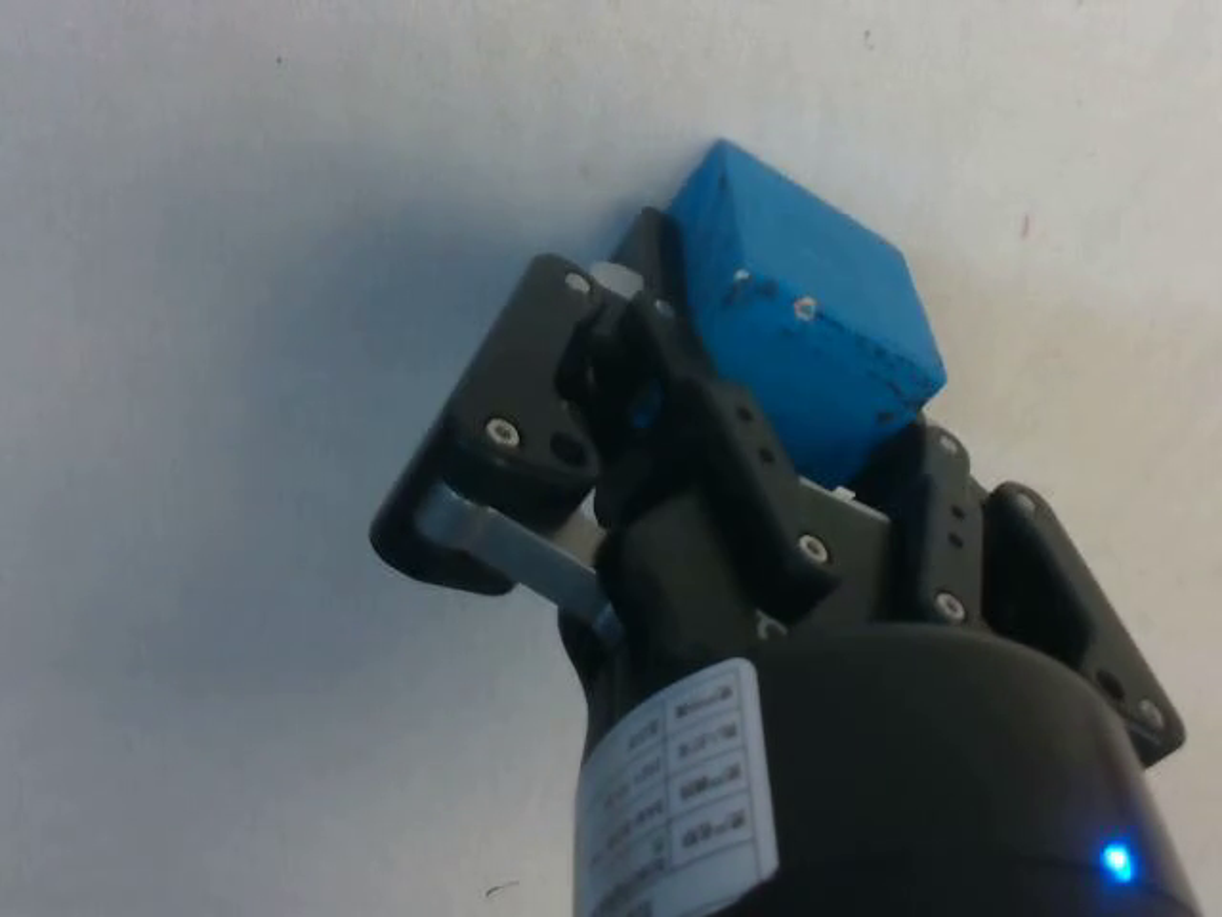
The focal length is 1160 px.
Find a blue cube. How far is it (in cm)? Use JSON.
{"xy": [808, 314], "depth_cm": 20.8}
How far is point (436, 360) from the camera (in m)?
0.278
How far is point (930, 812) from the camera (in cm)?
10.4
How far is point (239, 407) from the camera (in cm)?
28.7
